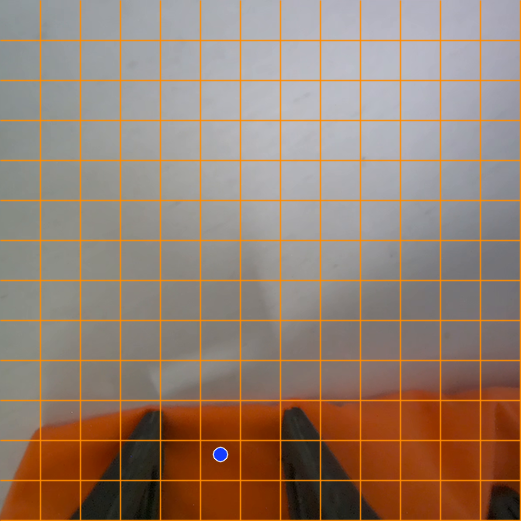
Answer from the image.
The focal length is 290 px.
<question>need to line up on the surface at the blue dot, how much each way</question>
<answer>Left 0.2 centimetres, then down 0.4 centimetres</answer>
